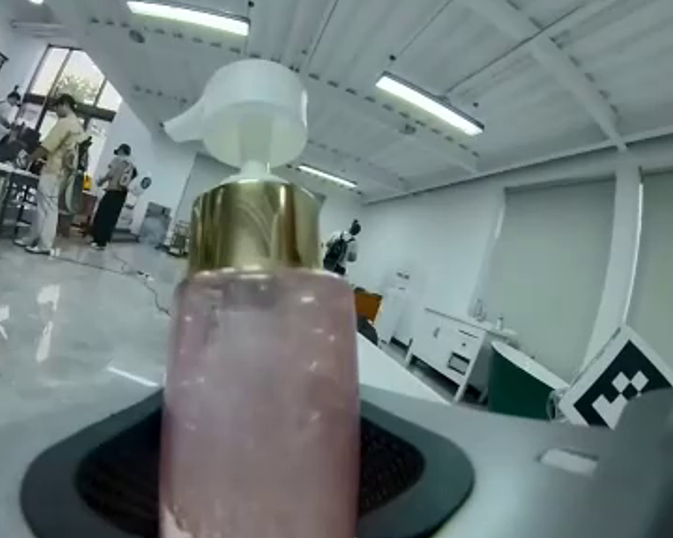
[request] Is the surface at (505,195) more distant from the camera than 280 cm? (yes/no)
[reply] Yes
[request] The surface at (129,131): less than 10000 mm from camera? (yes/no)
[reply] Yes
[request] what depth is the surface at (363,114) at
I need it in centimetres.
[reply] It's about 327.4 cm away.
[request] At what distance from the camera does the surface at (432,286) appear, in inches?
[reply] Somewhere near 181.5 in.
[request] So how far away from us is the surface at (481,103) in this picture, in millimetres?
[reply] Approximately 2813 mm.
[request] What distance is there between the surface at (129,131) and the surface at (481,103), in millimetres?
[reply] About 5926 mm apart.
